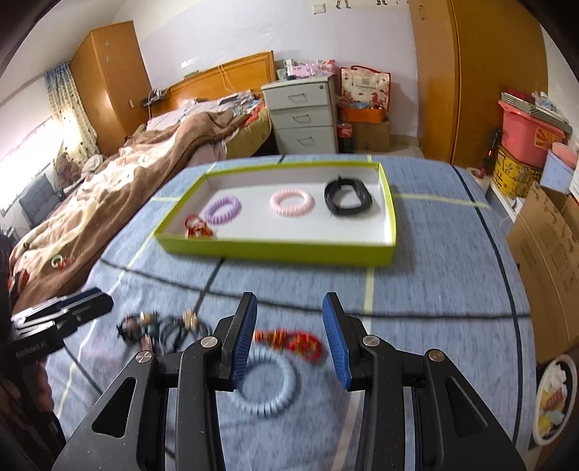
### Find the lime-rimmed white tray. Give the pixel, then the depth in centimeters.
(275, 252), 20.7 cm

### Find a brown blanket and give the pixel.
(119, 181)

